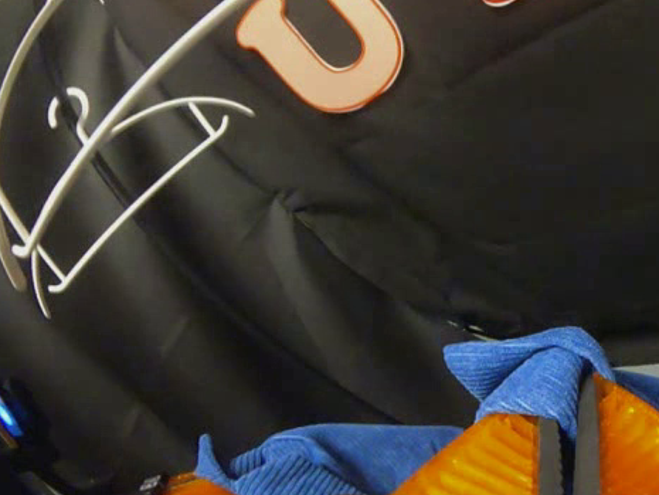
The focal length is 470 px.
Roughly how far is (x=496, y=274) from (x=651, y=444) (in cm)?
86.6

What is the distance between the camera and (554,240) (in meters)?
0.787

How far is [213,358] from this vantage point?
113.6 cm

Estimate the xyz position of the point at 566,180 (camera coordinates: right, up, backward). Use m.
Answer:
(0.402, 0.128, -0.691)

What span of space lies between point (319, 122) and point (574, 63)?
46.3 cm

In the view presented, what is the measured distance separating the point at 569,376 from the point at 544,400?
0.051ft

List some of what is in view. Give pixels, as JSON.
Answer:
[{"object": "blue garment", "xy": [533, 368]}, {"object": "hangers", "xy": [115, 77]}]

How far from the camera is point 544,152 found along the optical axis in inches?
26.48

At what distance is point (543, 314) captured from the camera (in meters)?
0.937

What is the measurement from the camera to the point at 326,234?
0.948 meters

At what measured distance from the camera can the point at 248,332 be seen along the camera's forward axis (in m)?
1.137

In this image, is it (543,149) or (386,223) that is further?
(386,223)

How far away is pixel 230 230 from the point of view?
1002mm

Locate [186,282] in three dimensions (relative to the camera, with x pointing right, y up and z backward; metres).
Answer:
(-0.373, -0.106, -1.110)

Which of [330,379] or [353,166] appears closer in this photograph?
[353,166]

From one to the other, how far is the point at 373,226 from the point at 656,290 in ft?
2.048

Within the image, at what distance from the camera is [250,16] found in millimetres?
721

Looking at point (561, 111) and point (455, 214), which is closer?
point (561, 111)
